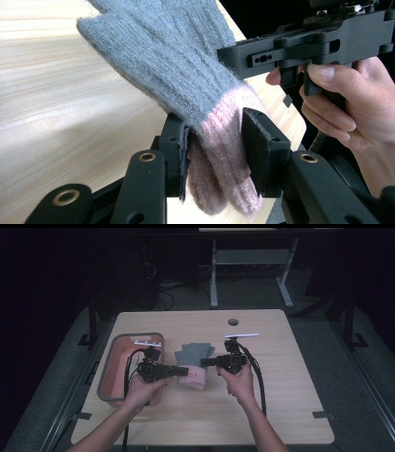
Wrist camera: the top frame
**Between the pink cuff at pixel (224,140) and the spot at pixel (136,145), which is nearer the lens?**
The pink cuff at pixel (224,140).

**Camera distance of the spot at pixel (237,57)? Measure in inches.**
Its depth is about 5.3 in.

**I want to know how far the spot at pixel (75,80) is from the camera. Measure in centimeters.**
Estimated at 21.7 cm.

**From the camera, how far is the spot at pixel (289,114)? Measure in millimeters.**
The depth is 479 mm.

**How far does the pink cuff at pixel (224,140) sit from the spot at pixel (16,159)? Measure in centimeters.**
That's roughly 17.5 cm.

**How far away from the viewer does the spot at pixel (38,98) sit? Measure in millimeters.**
It's roughly 188 mm from the lens.

